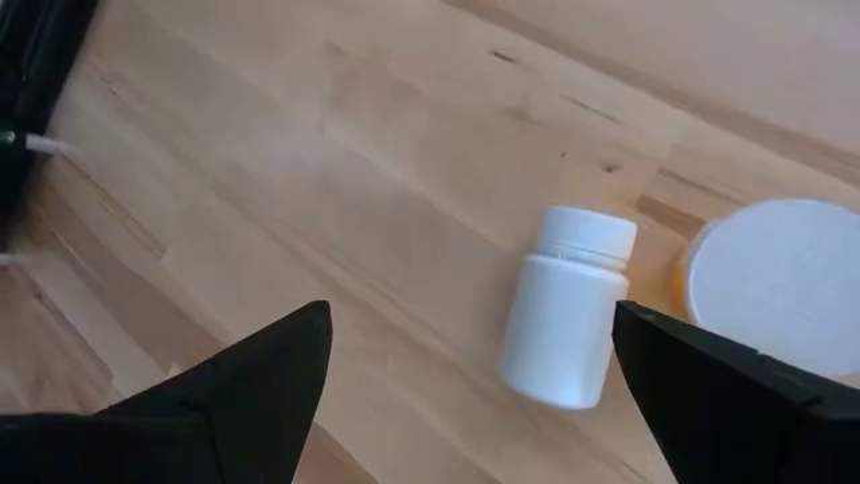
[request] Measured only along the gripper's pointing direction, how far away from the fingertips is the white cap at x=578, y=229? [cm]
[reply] Close to 5.1 cm.
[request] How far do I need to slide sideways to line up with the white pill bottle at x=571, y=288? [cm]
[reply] Should be 3.6 cm to the right.
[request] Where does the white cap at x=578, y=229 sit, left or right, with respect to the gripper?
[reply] I'd say right.
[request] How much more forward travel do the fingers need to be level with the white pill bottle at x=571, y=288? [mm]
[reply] Something like 42 mm.
